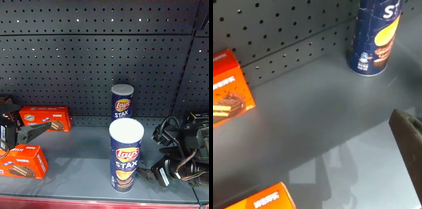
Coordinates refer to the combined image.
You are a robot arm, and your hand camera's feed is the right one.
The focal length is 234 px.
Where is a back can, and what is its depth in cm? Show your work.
Location: (374, 35)
Opposite edges: (354, 31), (393, 40)
Apparent span = √((393 - 354)² + (40 - 31)²) = 40 px
True span ≈ 5.6 cm
Depth = focal length × true span / apparent span = 234 × 5.6 / 40 = 32.8 cm
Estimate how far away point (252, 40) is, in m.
0.335
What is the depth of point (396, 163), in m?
0.318
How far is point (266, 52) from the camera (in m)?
0.362
